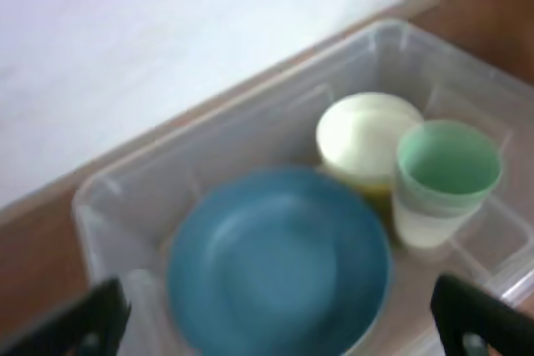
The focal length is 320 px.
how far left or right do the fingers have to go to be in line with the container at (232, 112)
left 2.0 inches

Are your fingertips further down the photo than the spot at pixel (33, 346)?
no

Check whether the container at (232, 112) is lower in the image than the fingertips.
no

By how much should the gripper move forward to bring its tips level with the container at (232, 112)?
~10.1 inches

